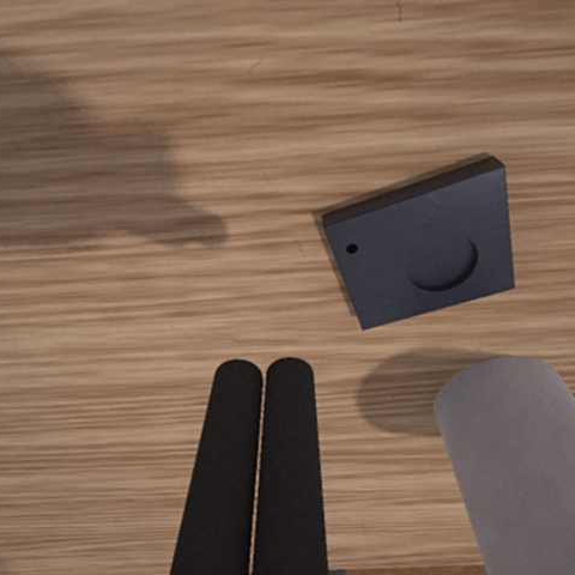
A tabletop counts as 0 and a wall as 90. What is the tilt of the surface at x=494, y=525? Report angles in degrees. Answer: Approximately 90 degrees.
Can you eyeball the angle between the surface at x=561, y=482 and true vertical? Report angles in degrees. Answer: Approximately 0 degrees.
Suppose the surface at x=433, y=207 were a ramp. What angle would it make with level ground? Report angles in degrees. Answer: Approximately 0 degrees.
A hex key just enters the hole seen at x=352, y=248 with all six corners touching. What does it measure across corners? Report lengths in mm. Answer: Approximately 5 mm.
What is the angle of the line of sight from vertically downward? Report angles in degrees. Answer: Approximately 36 degrees.
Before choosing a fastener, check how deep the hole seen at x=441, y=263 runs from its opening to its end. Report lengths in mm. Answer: Approximately 4 mm.
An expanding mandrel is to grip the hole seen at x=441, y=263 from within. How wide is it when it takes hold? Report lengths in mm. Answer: Approximately 27 mm.
